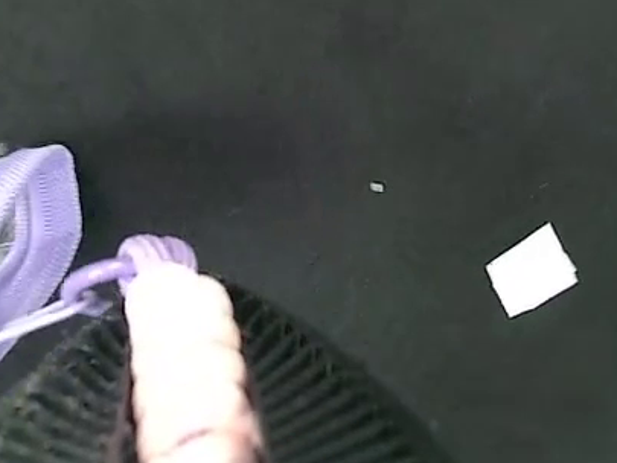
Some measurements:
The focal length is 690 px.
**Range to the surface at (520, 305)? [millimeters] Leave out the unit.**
236

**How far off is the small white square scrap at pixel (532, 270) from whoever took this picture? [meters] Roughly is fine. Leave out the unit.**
0.23

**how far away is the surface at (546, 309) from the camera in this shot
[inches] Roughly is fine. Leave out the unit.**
9

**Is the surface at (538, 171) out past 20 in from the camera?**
no

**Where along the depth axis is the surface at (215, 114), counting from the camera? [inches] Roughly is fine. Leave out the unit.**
8

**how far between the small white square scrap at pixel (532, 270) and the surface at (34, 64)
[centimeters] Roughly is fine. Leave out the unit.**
17

